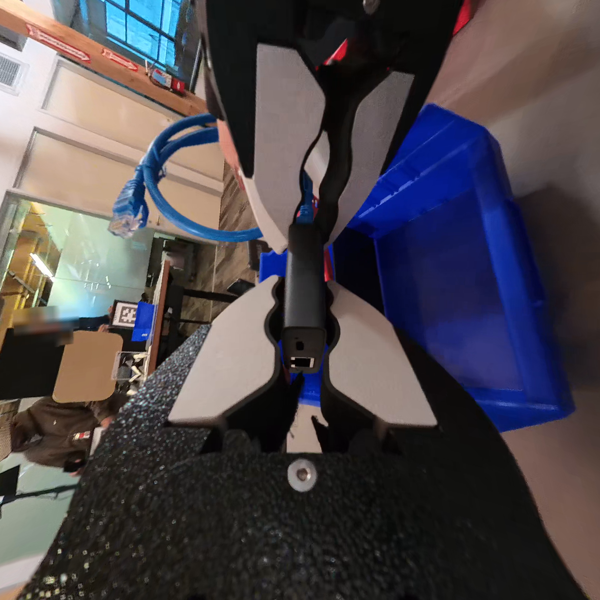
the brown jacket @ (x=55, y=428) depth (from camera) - 1795 mm.
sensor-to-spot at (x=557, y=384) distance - 144 mm.
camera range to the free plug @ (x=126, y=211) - 133 mm.
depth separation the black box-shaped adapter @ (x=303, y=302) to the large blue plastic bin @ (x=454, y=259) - 146 mm.
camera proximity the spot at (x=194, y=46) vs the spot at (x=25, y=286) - The spot at (x=25, y=286).
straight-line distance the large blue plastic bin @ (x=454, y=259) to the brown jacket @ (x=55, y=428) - 2627 mm.
